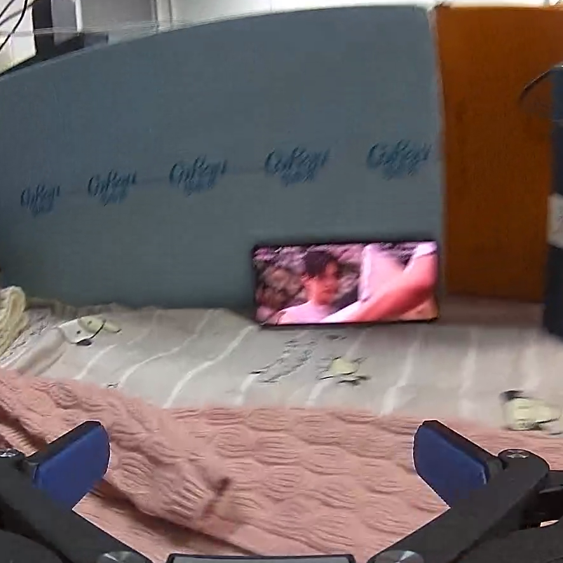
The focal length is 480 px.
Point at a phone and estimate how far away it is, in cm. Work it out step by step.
Pixel: (361, 283)
Opposite edges: (254, 286), (439, 280)
Size in pixels = sqrt((439 - 254)**2 + (286 - 280)**2) = 185 px
Physical size ~ 15.9 cm
Depth = focal length * physical size / size in pixels = 480 * 15.9 / 185 = 41.3 cm
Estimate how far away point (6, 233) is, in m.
0.461
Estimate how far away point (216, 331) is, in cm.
40.3
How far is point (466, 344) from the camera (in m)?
0.340
